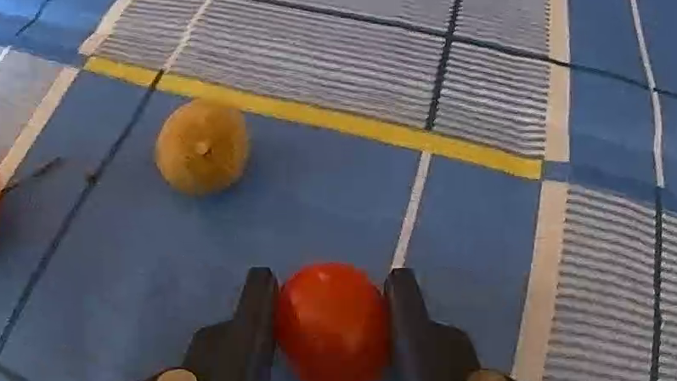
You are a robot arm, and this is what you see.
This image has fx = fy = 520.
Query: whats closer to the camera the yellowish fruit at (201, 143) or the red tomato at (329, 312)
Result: Out of the yellowish fruit at (201, 143) and the red tomato at (329, 312), closest to the camera is the red tomato.
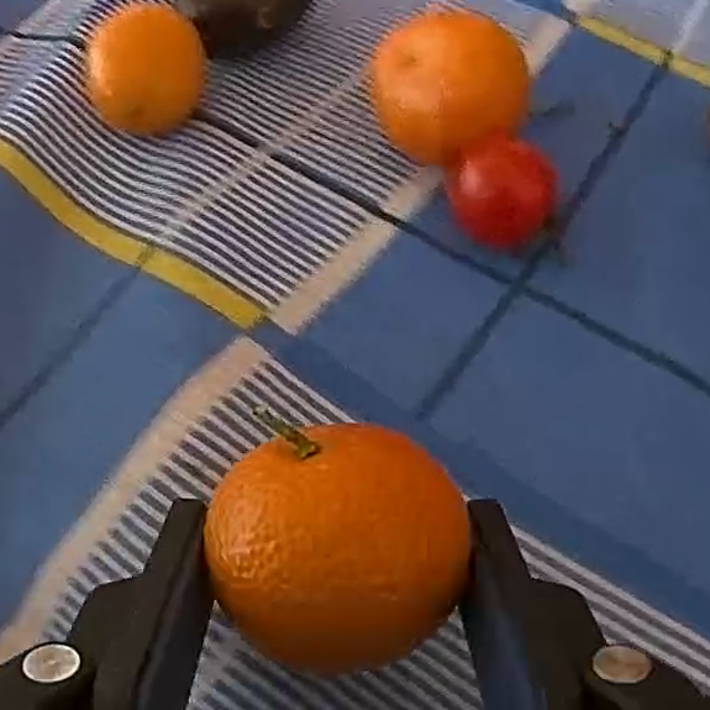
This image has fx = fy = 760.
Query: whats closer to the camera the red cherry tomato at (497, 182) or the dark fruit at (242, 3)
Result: Out of the red cherry tomato at (497, 182) and the dark fruit at (242, 3), closest to the camera is the red cherry tomato.
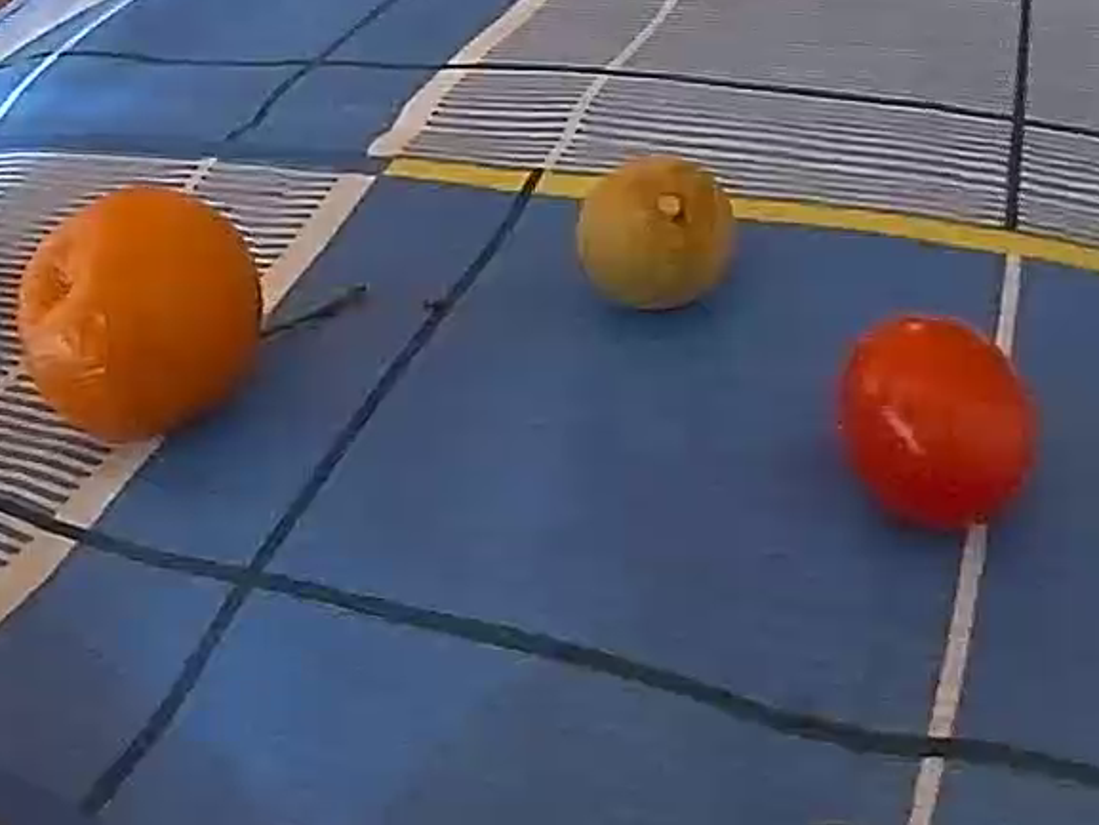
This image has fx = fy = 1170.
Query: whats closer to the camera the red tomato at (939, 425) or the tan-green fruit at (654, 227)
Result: Out of the red tomato at (939, 425) and the tan-green fruit at (654, 227), closest to the camera is the red tomato.
